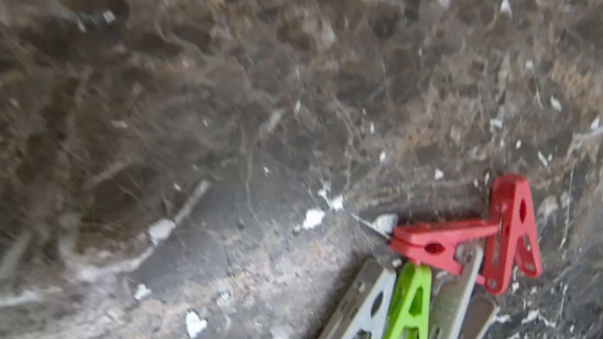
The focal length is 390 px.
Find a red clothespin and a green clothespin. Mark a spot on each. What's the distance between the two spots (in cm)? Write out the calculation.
Red clothespin: at (427, 245), depth ~ 18.0 cm
Green clothespin: at (408, 318), depth ~ 18.0 cm
Gap across the image ~ 3.3 cm
Depth gap = 18.0 - 18.0 = 0.0 cm
Straight-line distance = sqrt(gap across the image**2 + depth gap**2) = sqrt(3.3**2 + 0.0**2) = 3.3 cm
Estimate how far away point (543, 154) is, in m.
0.207
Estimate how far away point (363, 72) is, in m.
0.162
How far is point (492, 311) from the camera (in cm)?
19.4
